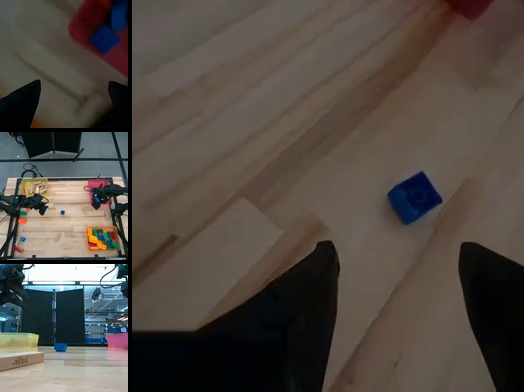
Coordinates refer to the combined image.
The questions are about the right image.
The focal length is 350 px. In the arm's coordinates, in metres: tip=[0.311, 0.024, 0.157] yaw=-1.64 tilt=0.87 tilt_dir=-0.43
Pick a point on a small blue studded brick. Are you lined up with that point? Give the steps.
Small blue studded brick: pixel (413, 199)
Going straight down, the gripper lands at: (295, 321)
Gap right in the image ≈ 0.082 m
Gap up in the image ≈ 0.095 m
Image right, in the arm's axes = (cos(yaw), sin(yaw)) = (cos(-1.64), sin(-1.64)) = (-0.069, -0.998)
Image up, in the arm's axes = (-sin(yaw), cos(yaw)) = (0.998, -0.069)
Move = gap right × image right + gap up × image up = 0.082 × (-0.069, -0.998) + 0.095 × (0.998, -0.069) = (0.089, -0.088) m
Target = tip + move = (0.311, 0.024) + (0.089, -0.088) = (0.400, -0.064) m
Length of the move = √(0.089² + (-0.088)²) = 0.125 m
Lined up (within 0.02 m)? 0.125 ≥ 0.02, so no
